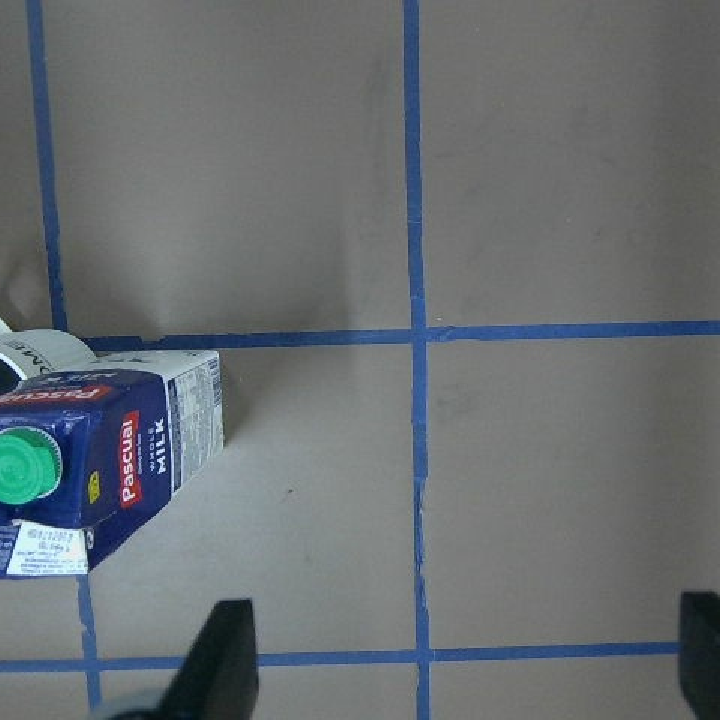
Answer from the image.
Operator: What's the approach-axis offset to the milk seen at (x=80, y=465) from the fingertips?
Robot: Around 13 cm
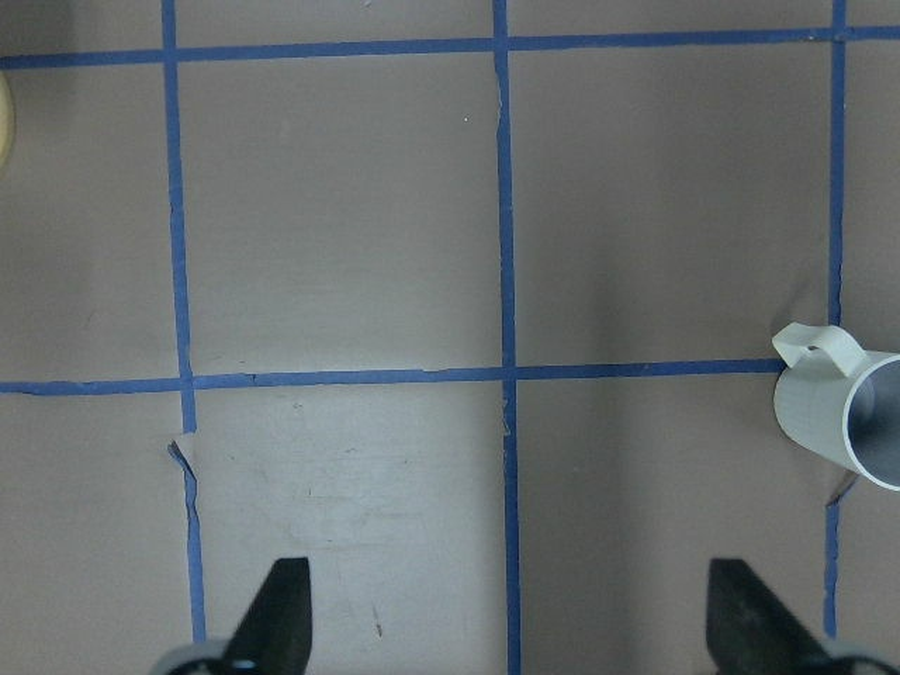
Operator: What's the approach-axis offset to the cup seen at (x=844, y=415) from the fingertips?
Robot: Around 23 cm
